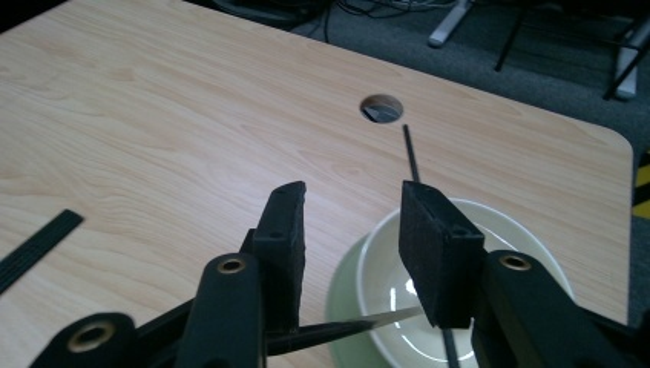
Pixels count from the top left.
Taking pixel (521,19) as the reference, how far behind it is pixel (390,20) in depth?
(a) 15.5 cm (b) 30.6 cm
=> b
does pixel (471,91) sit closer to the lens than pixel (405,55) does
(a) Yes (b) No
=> a
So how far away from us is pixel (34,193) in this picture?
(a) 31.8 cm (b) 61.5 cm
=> a
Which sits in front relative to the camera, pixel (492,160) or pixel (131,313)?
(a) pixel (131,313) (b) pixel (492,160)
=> a
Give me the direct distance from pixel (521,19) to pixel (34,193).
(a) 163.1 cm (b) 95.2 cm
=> a
